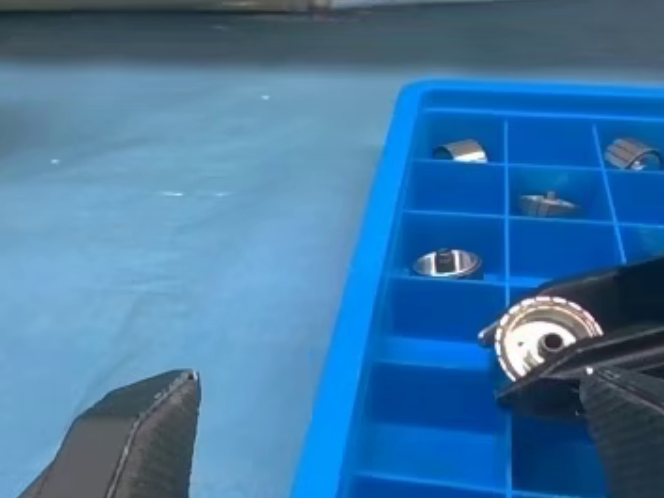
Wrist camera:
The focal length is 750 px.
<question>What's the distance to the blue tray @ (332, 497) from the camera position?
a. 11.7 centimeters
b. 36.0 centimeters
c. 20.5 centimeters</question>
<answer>c. 20.5 centimeters</answer>
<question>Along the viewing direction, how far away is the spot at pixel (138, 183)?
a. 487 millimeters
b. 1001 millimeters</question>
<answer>a. 487 millimeters</answer>
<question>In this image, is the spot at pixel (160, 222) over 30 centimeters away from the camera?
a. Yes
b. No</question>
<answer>a. Yes</answer>
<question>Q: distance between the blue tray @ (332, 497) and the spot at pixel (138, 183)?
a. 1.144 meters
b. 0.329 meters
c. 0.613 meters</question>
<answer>b. 0.329 meters</answer>
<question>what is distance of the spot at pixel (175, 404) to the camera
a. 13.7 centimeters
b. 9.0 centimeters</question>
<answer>b. 9.0 centimeters</answer>
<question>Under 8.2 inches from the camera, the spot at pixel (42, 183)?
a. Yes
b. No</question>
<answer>b. No</answer>
